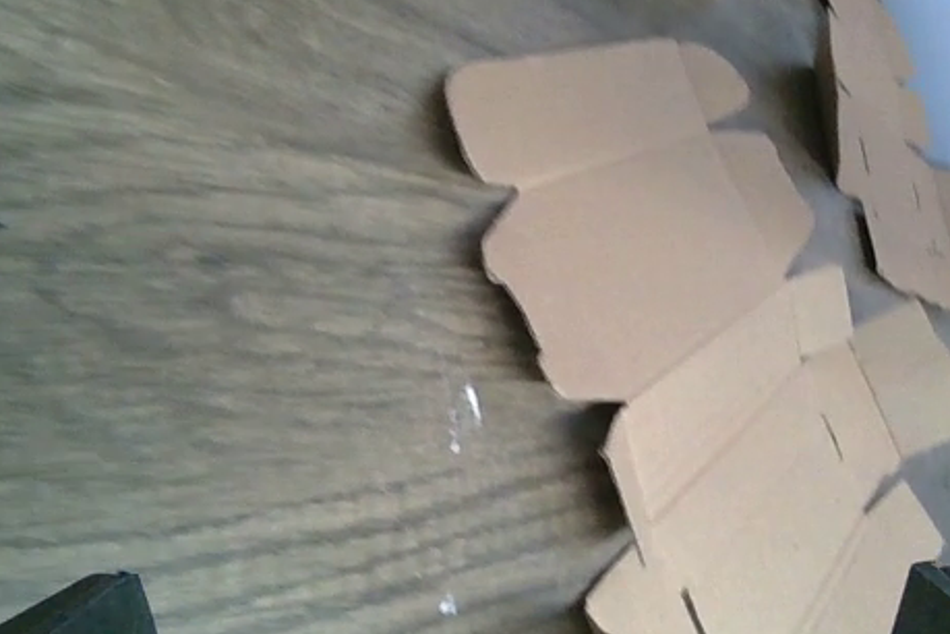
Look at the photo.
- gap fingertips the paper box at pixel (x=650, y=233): 29.2 cm.
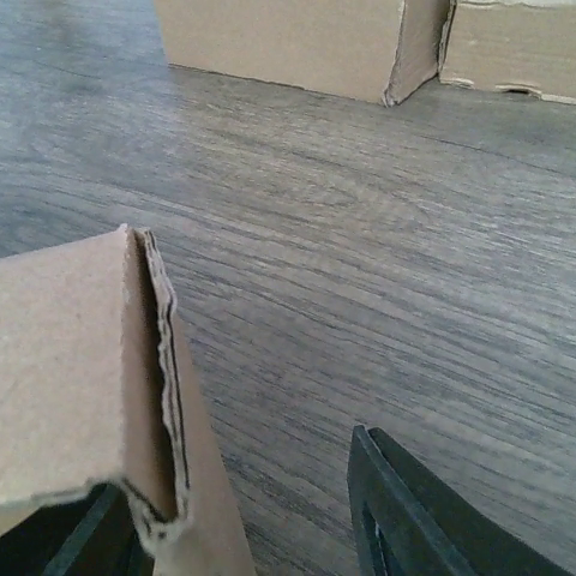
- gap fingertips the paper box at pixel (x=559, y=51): 28.2 cm.
